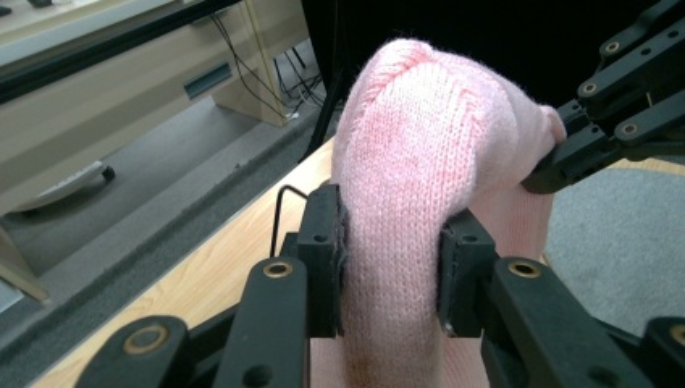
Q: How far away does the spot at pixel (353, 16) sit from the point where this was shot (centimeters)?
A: approximately 135.7 cm
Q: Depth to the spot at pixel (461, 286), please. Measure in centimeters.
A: approximately 7.9 cm
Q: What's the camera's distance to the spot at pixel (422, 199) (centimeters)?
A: approximately 8.8 cm
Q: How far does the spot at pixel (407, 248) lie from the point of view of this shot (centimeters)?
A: approximately 8.8 cm
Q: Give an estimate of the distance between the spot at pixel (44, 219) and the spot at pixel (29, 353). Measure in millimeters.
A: approximately 657 mm
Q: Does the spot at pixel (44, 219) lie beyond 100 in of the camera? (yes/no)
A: no
